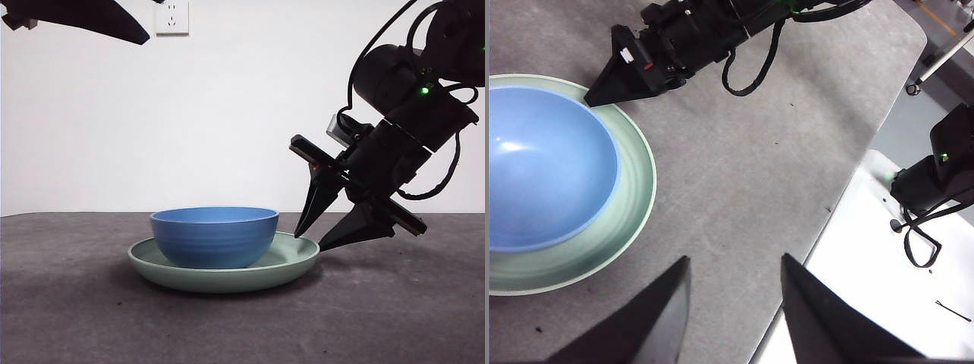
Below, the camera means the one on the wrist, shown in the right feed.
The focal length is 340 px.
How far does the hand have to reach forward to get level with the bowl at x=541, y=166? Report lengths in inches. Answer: 7.5 inches in the pointing direction.
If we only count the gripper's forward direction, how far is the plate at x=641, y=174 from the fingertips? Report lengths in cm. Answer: 20.9 centimetres forward.
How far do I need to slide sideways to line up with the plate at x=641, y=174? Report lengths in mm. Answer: Roughly 94 millimetres left for the plate at x=641, y=174.
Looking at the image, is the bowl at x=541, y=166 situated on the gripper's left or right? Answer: Left.
